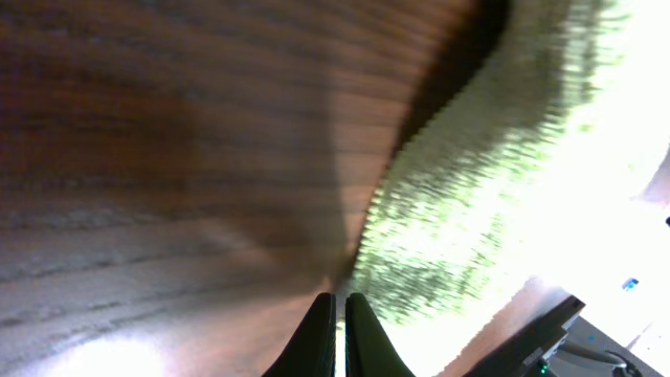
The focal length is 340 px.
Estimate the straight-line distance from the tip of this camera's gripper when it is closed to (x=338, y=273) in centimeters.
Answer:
1.1

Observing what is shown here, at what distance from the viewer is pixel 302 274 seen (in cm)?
9.2

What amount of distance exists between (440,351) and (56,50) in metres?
0.102

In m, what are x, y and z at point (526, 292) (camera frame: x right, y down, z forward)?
(0.161, 0.088, 0.288)

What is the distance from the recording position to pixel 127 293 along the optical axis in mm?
64

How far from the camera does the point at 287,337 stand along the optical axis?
104mm

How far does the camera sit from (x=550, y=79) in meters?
0.070

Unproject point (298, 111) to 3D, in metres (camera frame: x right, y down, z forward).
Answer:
(-0.007, -0.015, 0.065)

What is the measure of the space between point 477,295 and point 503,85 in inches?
1.99

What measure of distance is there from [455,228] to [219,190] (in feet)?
0.176

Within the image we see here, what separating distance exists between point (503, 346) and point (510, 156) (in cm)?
37.1

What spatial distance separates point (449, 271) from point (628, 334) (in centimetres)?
381.2

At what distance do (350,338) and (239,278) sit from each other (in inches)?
1.13

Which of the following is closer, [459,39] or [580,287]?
[459,39]

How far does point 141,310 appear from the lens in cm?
6.7

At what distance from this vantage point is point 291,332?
4.11 inches

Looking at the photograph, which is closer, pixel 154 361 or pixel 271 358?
pixel 154 361

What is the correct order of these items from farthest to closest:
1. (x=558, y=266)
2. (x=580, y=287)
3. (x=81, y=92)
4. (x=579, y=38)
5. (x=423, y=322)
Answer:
(x=580, y=287) > (x=558, y=266) > (x=423, y=322) > (x=579, y=38) > (x=81, y=92)

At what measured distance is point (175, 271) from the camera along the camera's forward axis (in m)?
0.067

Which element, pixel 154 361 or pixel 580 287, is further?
pixel 580 287

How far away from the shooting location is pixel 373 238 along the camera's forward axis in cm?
9.1

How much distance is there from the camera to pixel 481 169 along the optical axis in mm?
75

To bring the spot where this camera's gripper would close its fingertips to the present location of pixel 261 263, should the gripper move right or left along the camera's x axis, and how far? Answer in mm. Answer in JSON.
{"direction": "left", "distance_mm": 17}

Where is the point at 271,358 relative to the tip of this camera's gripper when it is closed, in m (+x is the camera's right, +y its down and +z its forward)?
(-0.020, 0.019, 0.010)

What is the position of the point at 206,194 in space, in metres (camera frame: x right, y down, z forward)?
(-0.024, 0.001, 0.062)

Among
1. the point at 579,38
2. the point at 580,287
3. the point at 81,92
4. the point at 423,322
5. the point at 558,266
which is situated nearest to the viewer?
the point at 81,92

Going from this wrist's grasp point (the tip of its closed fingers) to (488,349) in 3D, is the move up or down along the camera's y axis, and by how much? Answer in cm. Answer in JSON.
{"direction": "down", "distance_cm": 12.3}
